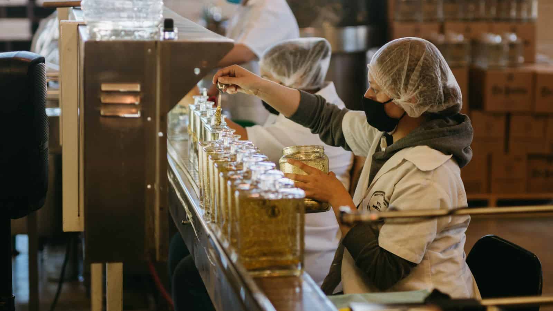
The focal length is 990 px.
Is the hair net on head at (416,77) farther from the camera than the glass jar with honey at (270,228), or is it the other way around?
The hair net on head.
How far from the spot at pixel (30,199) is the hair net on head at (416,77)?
3.8 feet.
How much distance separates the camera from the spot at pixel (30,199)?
9.4 feet.
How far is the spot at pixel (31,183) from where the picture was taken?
9.4 feet.
